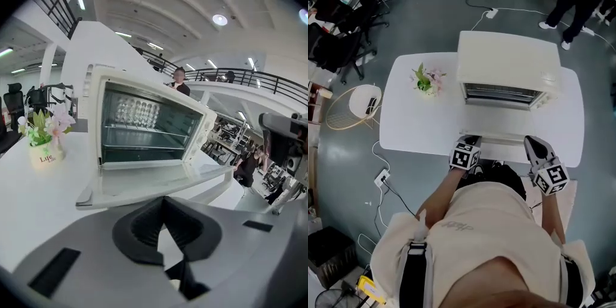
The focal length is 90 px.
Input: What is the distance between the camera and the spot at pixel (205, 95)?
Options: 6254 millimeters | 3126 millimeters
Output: 3126 millimeters
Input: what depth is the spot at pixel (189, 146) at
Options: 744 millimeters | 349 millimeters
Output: 349 millimeters
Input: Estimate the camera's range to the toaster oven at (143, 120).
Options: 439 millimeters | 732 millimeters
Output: 439 millimeters
